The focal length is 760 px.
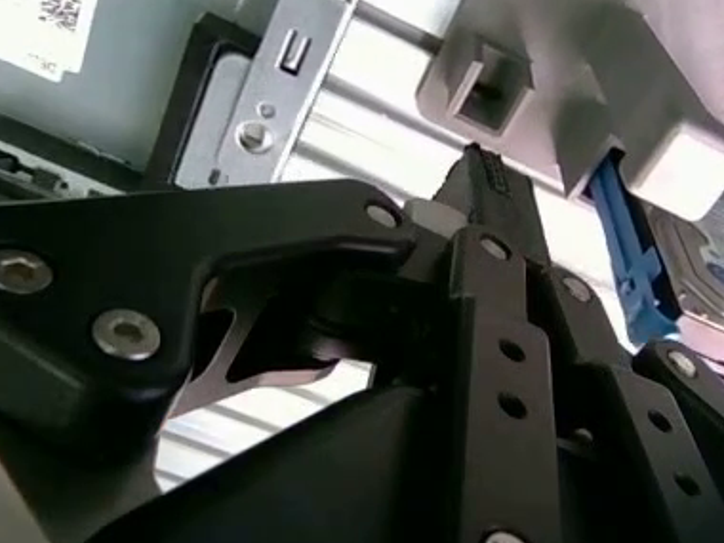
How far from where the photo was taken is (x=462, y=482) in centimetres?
7.2

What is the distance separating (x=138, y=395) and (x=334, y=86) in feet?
1.031

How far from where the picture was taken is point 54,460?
7.8cm

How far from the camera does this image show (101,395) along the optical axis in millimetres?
73

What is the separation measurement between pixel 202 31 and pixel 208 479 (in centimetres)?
14.6

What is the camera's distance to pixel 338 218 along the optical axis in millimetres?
112

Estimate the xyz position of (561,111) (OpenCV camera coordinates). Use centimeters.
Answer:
(9.7, -7.8, 35.8)

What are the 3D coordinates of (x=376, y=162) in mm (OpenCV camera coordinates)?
(8, -57, 392)

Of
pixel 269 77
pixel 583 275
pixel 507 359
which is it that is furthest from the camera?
pixel 583 275

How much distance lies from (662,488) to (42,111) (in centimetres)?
19.9

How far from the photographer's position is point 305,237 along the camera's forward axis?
0.344ft

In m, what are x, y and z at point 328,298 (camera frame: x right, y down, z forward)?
(-0.005, 0.004, 0.112)

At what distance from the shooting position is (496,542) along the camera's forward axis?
6.8 centimetres

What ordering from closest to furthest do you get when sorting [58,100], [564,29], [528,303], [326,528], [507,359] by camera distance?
1. [326,528]
2. [507,359]
3. [528,303]
4. [58,100]
5. [564,29]

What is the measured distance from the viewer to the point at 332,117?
381 millimetres

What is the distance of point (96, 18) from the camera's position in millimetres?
204

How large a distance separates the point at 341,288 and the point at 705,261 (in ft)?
0.678

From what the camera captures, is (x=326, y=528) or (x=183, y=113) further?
(x=183, y=113)

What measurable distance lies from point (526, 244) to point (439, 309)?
0.033 m

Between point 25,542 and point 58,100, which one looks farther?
point 58,100

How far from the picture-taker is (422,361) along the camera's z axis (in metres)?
0.111

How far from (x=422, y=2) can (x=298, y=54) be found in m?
0.173

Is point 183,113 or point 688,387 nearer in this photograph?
point 688,387
